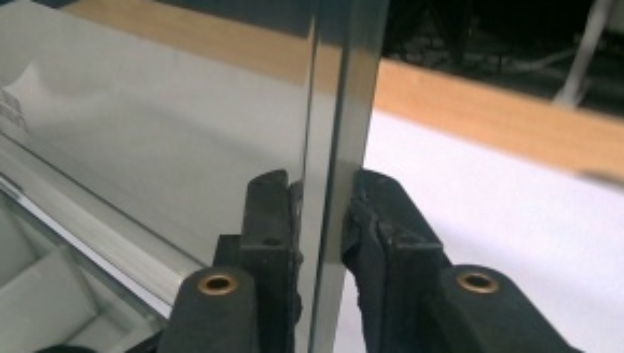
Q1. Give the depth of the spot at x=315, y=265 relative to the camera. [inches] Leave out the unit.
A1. 3.9

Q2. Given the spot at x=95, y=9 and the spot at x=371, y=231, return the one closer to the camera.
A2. spot at x=371, y=231

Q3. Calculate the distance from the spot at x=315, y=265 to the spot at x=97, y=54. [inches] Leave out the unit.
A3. 4.6

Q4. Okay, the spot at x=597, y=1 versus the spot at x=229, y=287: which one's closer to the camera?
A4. spot at x=229, y=287

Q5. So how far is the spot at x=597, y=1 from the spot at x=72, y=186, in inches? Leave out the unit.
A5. 58.2

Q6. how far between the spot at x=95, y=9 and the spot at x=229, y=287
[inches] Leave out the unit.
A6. 5.1

